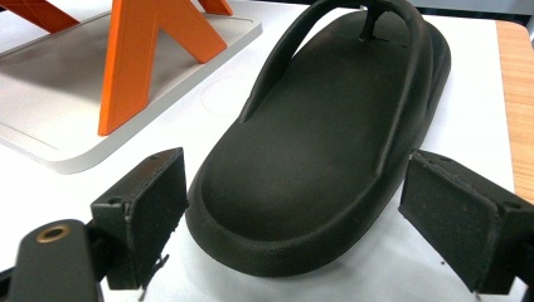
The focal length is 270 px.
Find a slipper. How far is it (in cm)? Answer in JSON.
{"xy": [297, 180], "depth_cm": 12.9}
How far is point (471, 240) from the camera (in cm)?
6.8
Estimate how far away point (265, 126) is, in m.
0.16
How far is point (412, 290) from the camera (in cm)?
11.2
